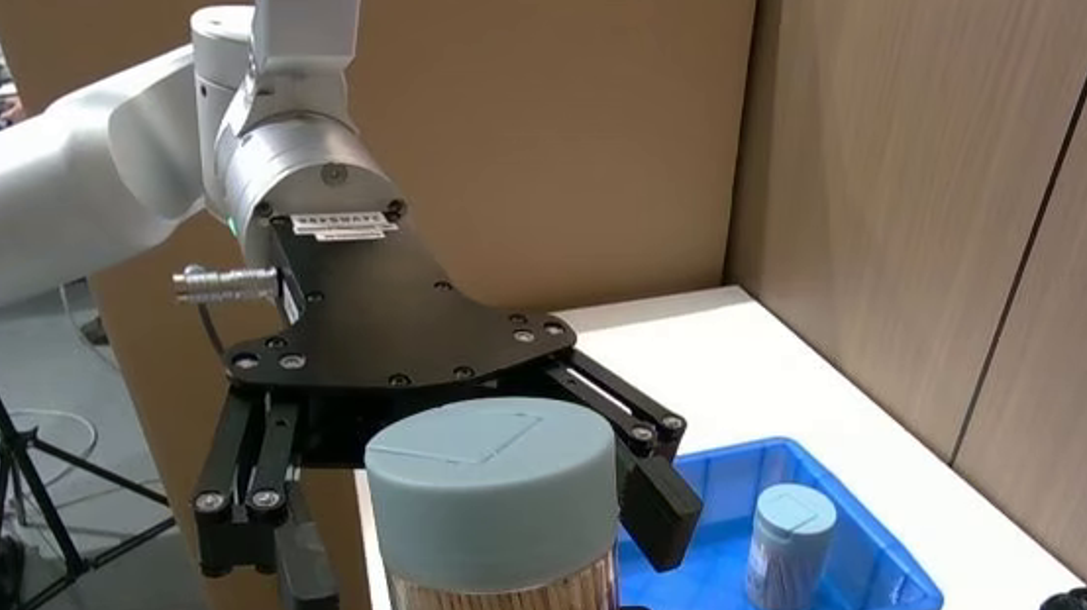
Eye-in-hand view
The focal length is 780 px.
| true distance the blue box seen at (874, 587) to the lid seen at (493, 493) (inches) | 18 |
